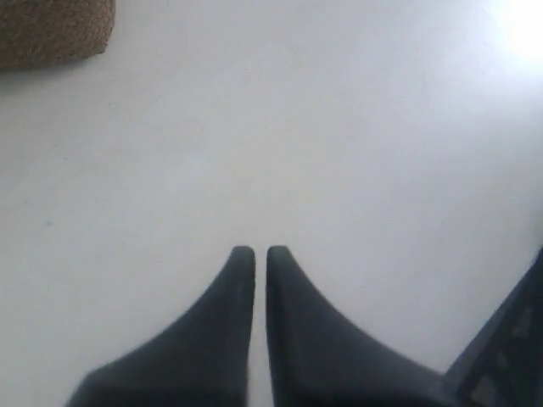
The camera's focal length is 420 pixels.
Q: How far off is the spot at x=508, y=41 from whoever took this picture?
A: 57.6 cm
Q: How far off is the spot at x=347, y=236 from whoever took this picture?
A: 40.4 cm
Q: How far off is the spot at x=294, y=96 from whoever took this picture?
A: 45.0 cm
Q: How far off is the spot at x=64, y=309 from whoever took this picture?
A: 31.7 cm
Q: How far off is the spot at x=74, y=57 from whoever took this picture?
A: 38.5 cm
